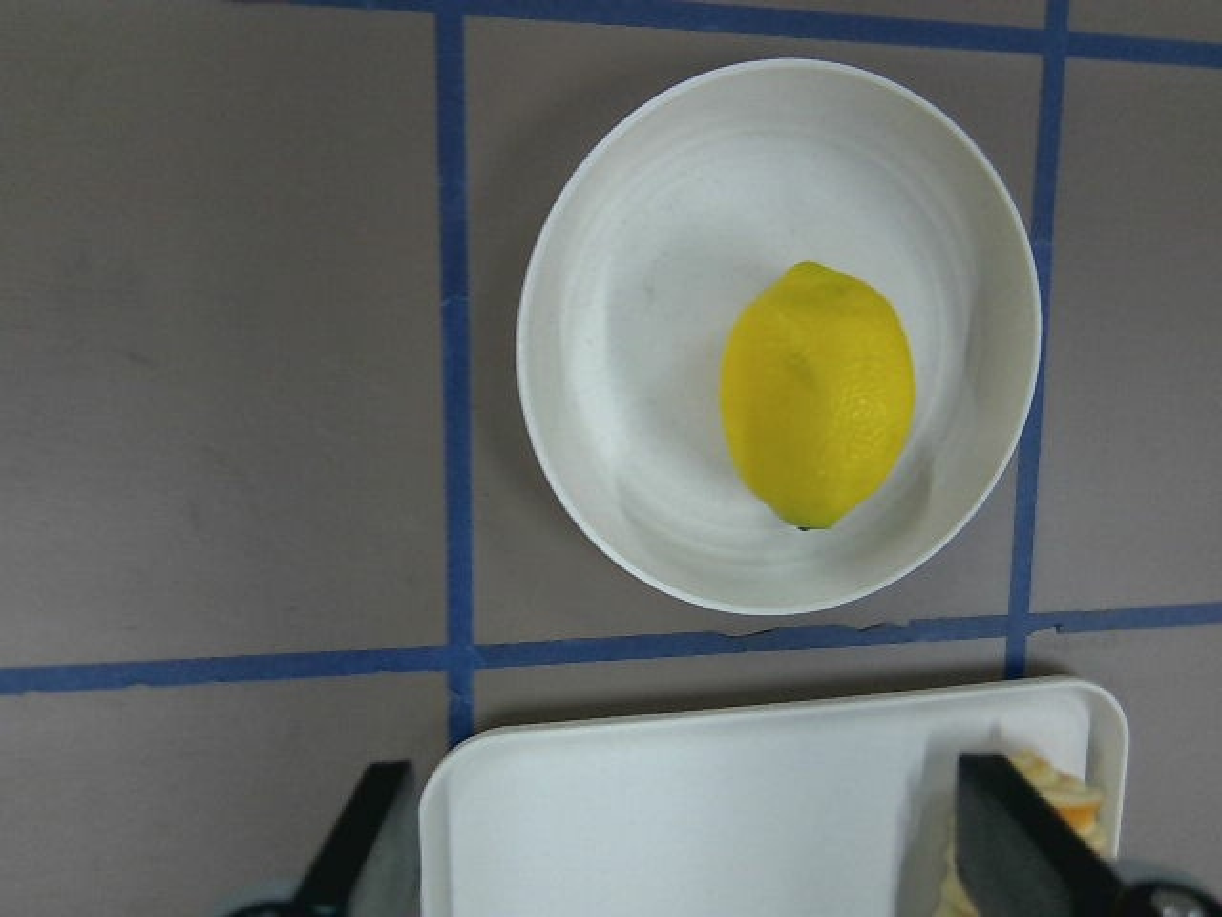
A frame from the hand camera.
Which is larger in real life: the lemon near (816, 363) or the bowl near (760, 167)?
the bowl
As seen in the frame, should the bowl near (760, 167) be carried up or down to reach the lemon near (816, 363)?
down
